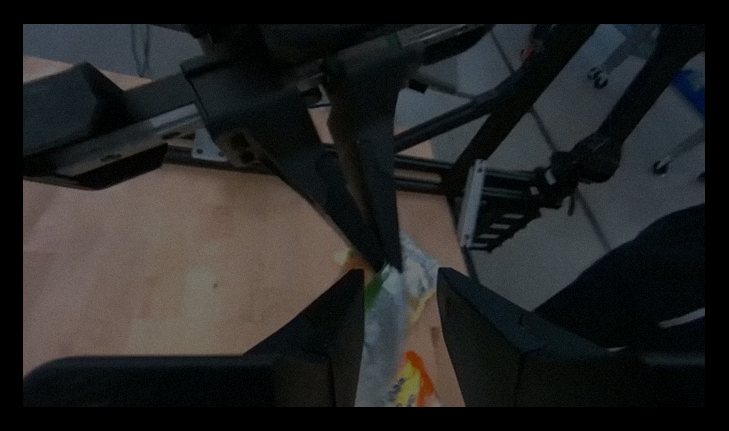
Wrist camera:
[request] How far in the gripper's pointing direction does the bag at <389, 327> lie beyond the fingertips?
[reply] 8 millimeters
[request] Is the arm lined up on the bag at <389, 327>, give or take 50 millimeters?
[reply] yes
